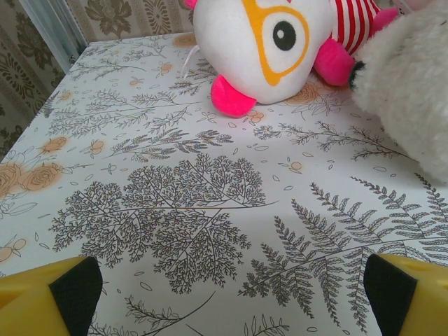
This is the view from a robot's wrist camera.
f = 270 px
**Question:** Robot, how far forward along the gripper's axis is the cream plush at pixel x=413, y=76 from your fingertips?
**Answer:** Still 0.072 meters.

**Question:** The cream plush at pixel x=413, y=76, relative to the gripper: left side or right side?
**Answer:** right

